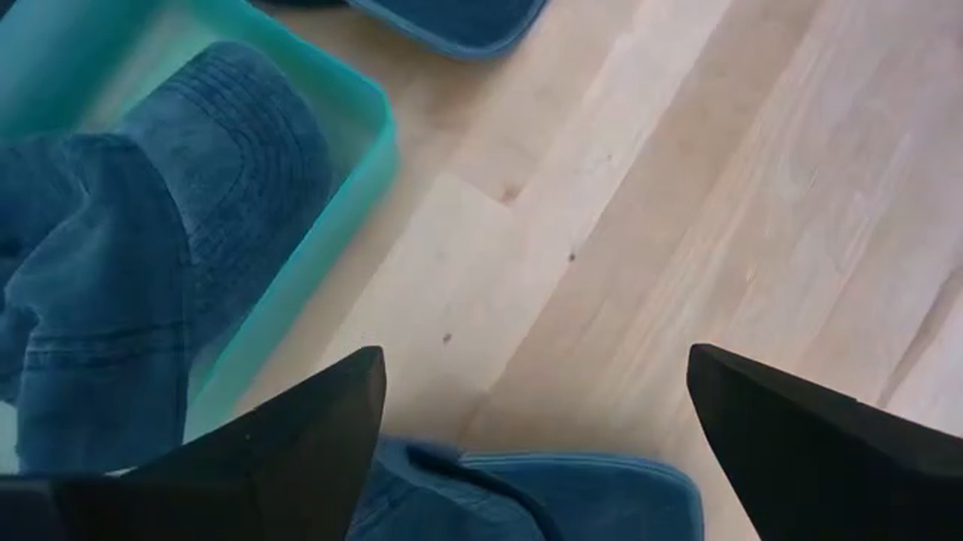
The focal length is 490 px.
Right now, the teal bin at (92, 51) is 322 millimeters from the gripper tips.
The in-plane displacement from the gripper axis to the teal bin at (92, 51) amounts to 235 millimeters left and 82 millimeters up.
